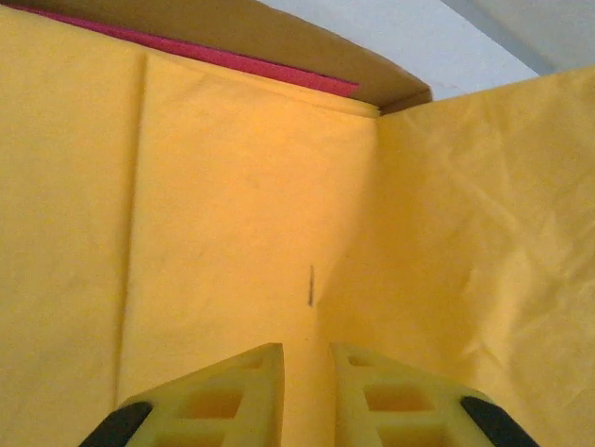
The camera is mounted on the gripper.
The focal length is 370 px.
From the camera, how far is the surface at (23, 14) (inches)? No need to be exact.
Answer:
The z-distance from the camera to the surface at (23, 14) is 4in.
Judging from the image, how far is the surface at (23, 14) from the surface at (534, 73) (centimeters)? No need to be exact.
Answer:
Taking depth into account, the surface at (23, 14) and the surface at (534, 73) are 40cm apart.
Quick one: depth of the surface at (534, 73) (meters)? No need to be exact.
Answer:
The estimated depth of the surface at (534, 73) from the camera is 0.35m.
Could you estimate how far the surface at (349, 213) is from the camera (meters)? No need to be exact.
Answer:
The surface at (349, 213) appears at a camera distance of 0.18m.
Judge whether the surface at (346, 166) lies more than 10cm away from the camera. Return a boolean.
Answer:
true
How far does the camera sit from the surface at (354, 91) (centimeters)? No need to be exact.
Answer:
Relative to the camera, the surface at (354, 91) sits at a depth of 17cm.
